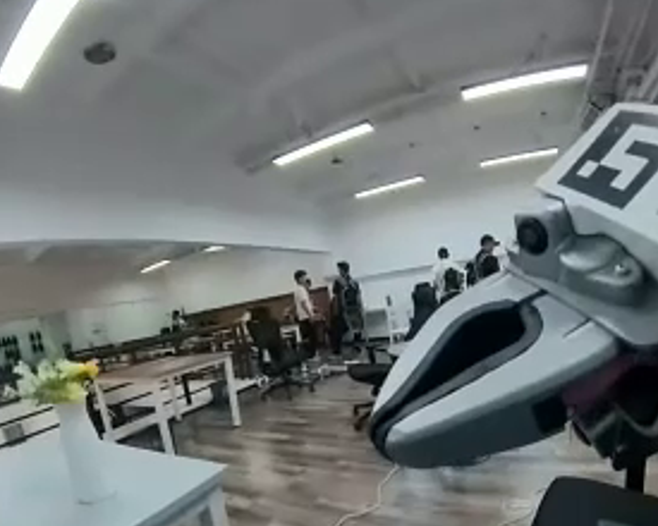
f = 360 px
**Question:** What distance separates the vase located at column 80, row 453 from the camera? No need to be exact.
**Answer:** Its depth is about 55 centimetres.

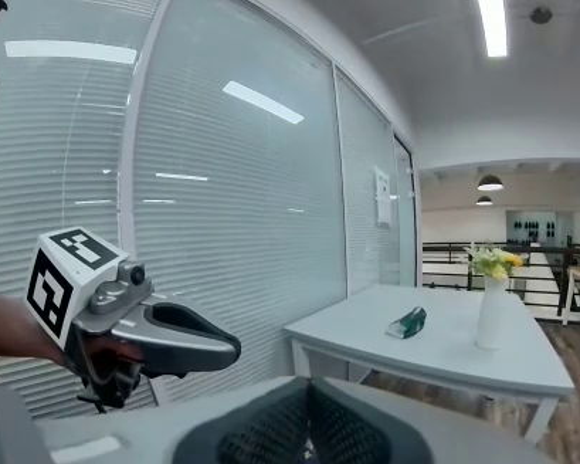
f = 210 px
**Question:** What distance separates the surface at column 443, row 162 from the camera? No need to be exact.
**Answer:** Its depth is about 255 centimetres.

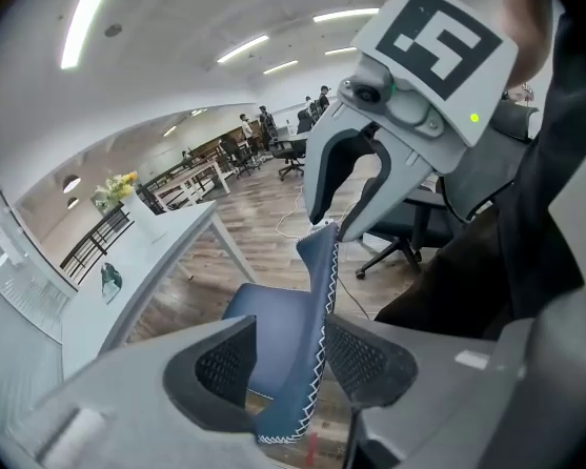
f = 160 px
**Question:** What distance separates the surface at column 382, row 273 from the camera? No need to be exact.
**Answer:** Its depth is about 97 centimetres.

